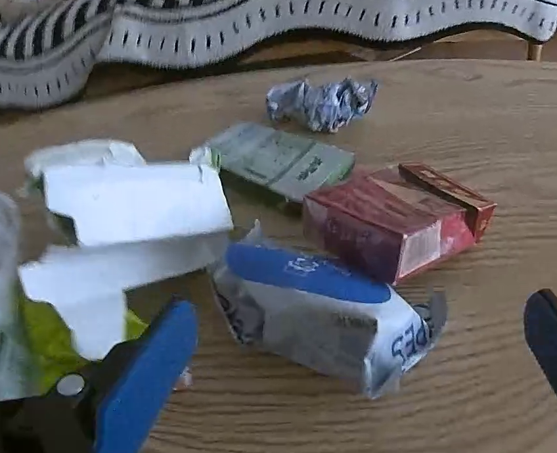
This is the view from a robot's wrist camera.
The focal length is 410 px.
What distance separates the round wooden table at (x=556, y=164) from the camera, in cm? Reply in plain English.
Seen from the camera, the round wooden table at (x=556, y=164) lies at a depth of 23.5 centimeters.
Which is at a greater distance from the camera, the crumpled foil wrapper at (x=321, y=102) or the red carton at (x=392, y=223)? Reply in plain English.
Of the crumpled foil wrapper at (x=321, y=102) and the red carton at (x=392, y=223), the more distant from the viewpoint is the crumpled foil wrapper.
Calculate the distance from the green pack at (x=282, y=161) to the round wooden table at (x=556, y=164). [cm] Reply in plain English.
distance from the green pack at (x=282, y=161) to the round wooden table at (x=556, y=164) is roughly 19.6 centimeters
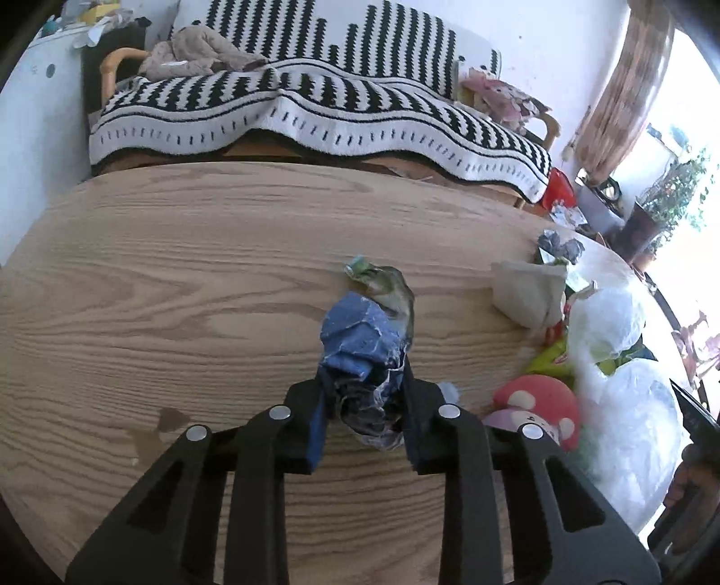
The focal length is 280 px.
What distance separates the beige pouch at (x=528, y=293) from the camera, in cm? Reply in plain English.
Seen from the camera, the beige pouch at (x=528, y=293) lies at a depth of 17.3 centimeters.
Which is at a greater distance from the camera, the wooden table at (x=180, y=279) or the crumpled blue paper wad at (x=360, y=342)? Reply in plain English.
Of the wooden table at (x=180, y=279) and the crumpled blue paper wad at (x=360, y=342), the more distant from the viewpoint is the wooden table.
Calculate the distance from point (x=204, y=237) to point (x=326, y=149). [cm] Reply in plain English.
distance from point (x=204, y=237) to point (x=326, y=149) is roughly 56.8 centimeters
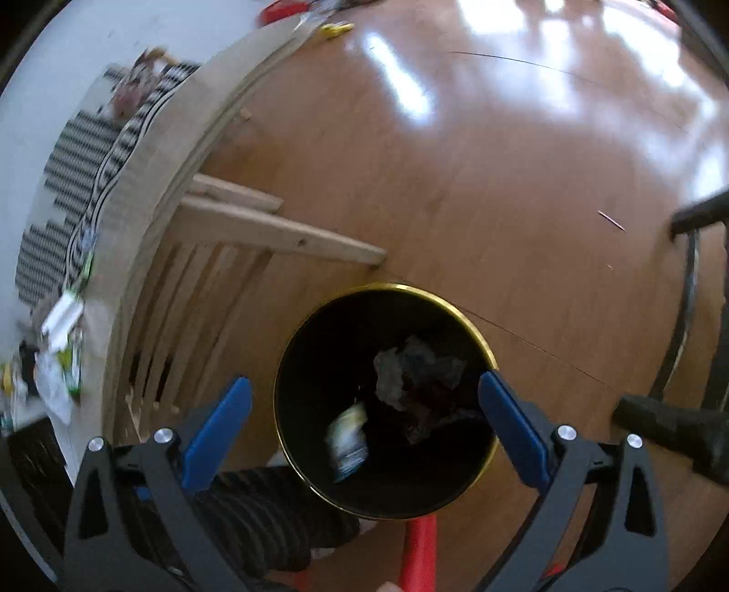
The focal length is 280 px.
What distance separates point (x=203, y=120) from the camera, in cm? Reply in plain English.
Seen from the camera, point (x=203, y=120) lies at a depth of 18.0 centimeters.
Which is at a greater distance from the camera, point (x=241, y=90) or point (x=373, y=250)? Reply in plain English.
Of point (x=241, y=90) and point (x=373, y=250), the more distant from the viewpoint is point (x=373, y=250).
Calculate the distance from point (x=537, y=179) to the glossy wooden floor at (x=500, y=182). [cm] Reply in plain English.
distance from point (x=537, y=179) to the glossy wooden floor at (x=500, y=182) is roughly 9.0 centimeters
